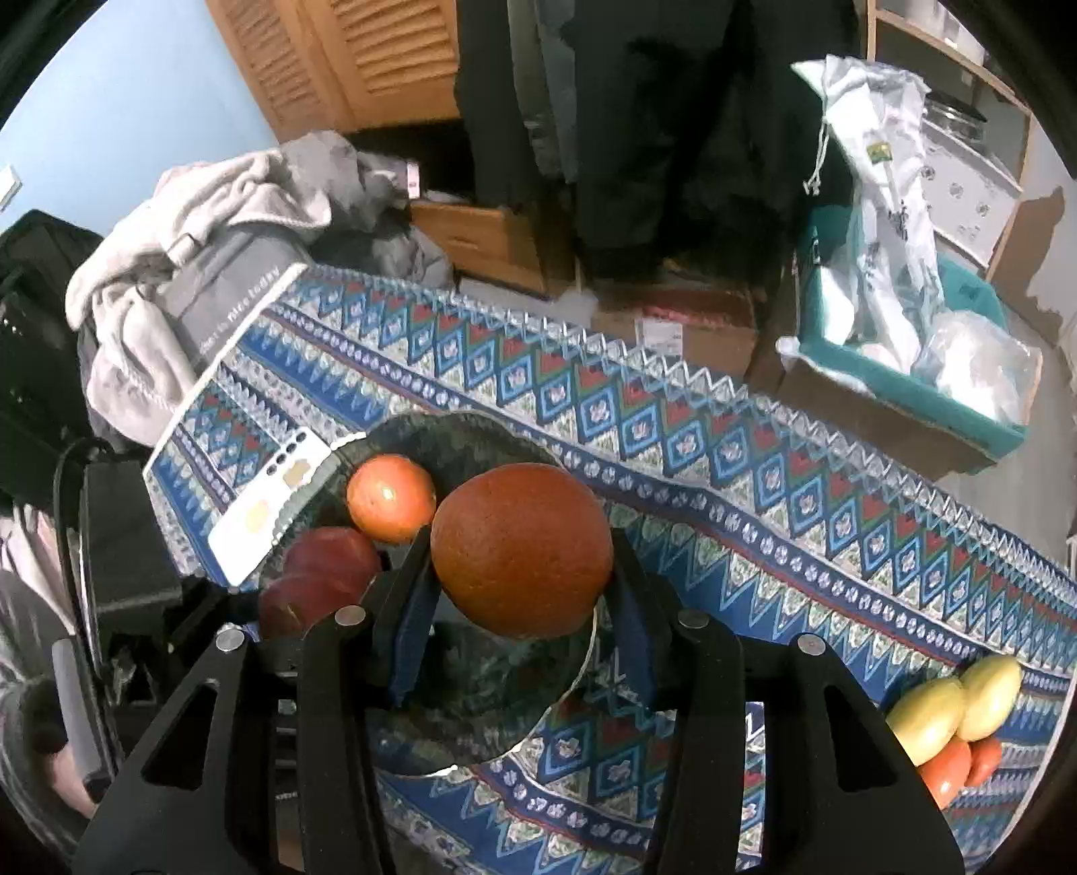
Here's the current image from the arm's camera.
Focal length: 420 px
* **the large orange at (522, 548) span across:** 4.3 centimetres
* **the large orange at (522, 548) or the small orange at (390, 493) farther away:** the small orange
